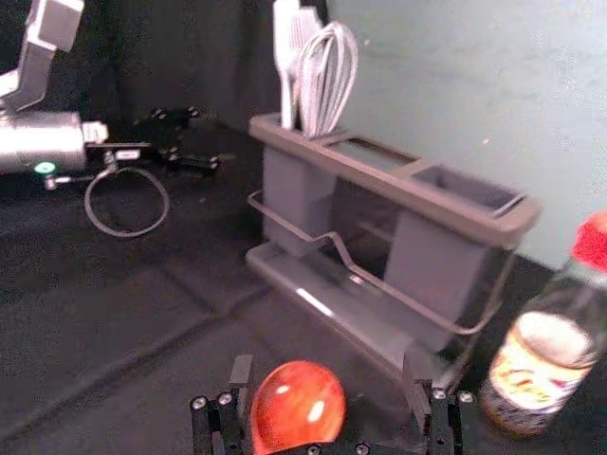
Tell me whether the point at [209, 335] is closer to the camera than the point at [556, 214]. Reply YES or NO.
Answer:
YES
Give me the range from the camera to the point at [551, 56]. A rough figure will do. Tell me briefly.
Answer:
Roughly 61 centimetres from the viewpoint.
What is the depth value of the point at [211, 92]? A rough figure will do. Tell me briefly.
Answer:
That's 84 centimetres.
